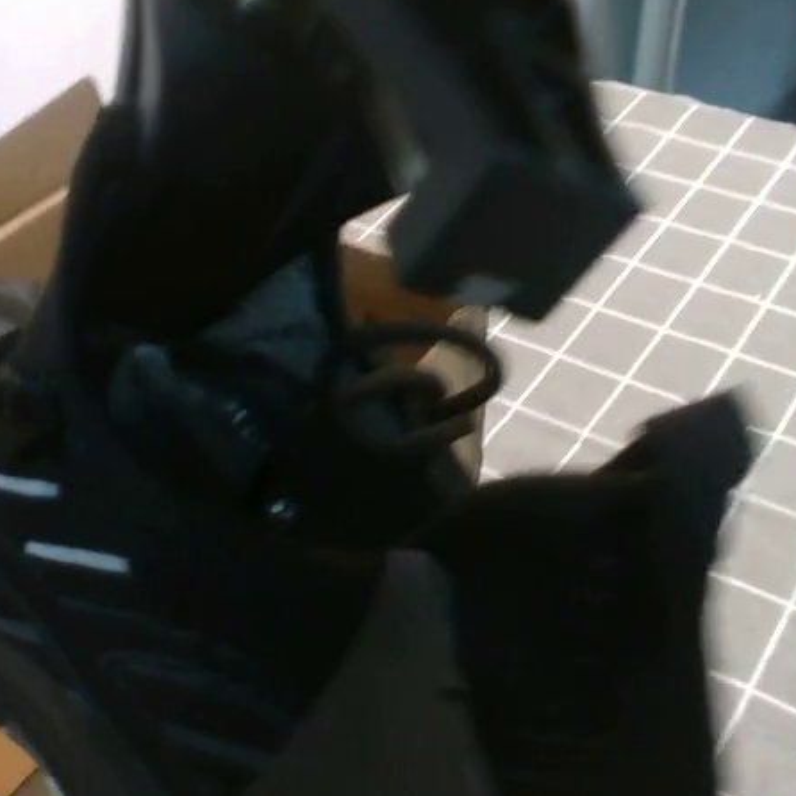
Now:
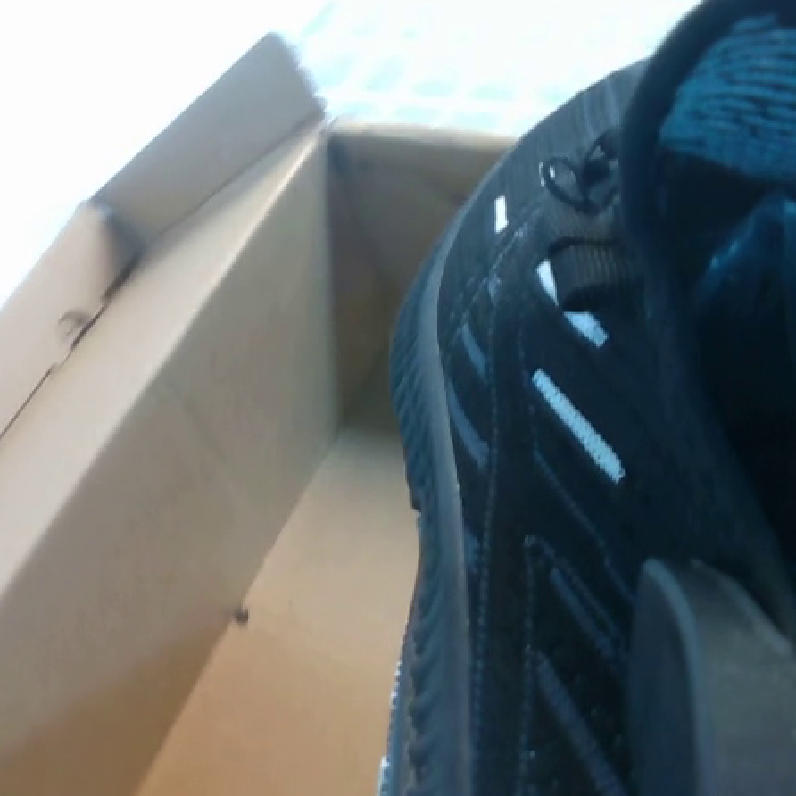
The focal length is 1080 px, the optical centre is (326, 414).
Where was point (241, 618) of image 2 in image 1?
out of view
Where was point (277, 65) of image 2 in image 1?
[97, 104]
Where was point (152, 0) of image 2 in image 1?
[37, 38]
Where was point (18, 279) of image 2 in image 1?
out of view
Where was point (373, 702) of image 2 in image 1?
hidden
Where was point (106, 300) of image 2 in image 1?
out of view
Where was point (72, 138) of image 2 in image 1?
out of view
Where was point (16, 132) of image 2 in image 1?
out of view
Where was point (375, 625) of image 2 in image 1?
hidden
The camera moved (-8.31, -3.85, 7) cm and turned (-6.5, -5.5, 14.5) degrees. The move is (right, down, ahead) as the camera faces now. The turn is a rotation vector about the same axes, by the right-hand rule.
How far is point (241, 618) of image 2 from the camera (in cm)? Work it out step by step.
In image 1: out of view, so can't triangulate
Depth ≈ 45.7 cm
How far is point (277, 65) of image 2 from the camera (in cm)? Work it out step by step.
In image 1: (97, 104)
Lens distortion: small
Corrected for the turn = (97, 104) rotated by (6.5, 5.5, -14.5) degrees = (110, 32)
Parallax in x = 110 - 277 = -167 px
Pixels from centre = 110 - 326 = -216 px
Depth = (focal length · move right - pixels from centre · move ahead) / parallax = (1080 · (-8.31) - (-216) · 7) / (-167) = (-8974.8 - (-1512)) / (-167) = -7462.8 / (-167) = 44.7 cm
